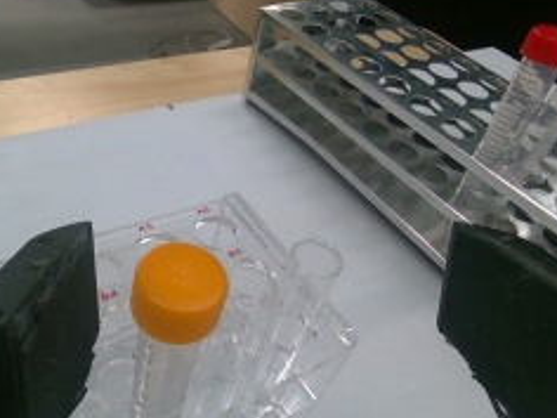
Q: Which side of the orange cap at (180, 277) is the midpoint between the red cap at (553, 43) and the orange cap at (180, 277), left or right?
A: Right.
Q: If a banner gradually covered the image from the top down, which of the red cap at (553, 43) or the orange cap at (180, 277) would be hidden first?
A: The red cap.
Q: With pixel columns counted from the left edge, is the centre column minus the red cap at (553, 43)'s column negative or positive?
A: Negative.
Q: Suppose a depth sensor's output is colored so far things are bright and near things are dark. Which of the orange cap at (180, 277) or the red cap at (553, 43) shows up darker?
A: The orange cap.
